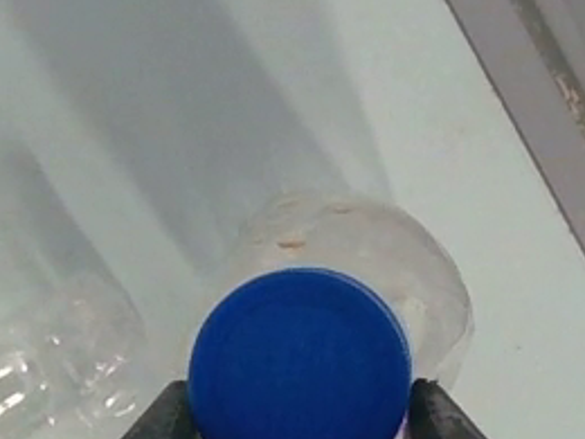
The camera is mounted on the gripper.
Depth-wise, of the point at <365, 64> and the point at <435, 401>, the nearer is the point at <435, 401>.
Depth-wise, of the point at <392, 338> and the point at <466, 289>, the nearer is the point at <392, 338>.
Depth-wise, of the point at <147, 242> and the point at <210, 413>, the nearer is the point at <210, 413>.
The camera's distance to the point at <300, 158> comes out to 0.359m.
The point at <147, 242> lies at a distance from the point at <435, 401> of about 0.244m.
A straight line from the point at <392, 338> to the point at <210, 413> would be 0.027m long.
